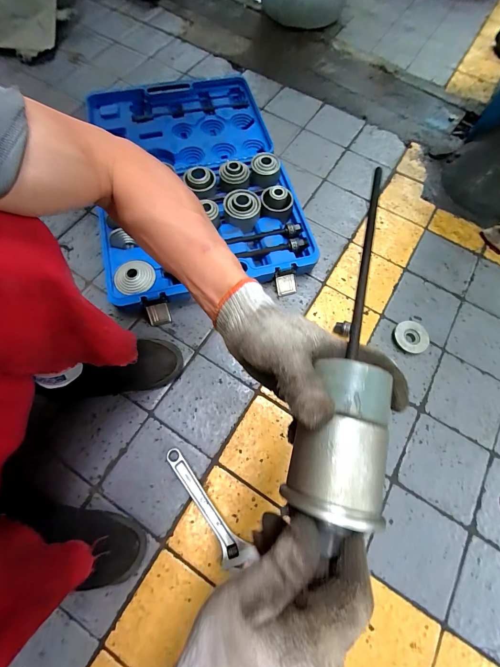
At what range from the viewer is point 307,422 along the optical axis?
7.57 inches

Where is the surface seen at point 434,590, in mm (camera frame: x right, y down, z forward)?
(312, 433, 502)

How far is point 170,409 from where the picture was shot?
0.592 metres

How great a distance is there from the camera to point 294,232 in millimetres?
695

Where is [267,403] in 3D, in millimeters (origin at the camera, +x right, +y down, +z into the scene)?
(36, 143, 600)

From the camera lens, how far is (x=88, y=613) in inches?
19.15

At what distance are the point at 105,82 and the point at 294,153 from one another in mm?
699

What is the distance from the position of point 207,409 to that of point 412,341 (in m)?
0.468

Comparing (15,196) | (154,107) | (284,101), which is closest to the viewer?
(15,196)

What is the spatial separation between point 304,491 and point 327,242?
665 mm

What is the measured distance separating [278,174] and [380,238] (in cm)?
31.6

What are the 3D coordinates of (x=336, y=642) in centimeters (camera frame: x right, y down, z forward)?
(4.8, 17.1, 16.7)

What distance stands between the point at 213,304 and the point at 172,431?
377 mm

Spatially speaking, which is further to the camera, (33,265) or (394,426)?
(394,426)

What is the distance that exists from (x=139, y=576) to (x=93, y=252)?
0.674m

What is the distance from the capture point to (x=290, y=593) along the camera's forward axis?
0.187m

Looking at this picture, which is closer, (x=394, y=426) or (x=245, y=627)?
(x=245, y=627)

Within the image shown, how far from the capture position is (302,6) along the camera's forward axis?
99.3 cm

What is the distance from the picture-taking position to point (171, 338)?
0.648m

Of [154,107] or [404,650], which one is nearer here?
[404,650]

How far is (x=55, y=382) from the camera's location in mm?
478

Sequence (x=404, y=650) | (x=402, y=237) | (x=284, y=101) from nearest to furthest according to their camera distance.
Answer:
(x=404, y=650), (x=402, y=237), (x=284, y=101)

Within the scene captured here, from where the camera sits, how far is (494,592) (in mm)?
501
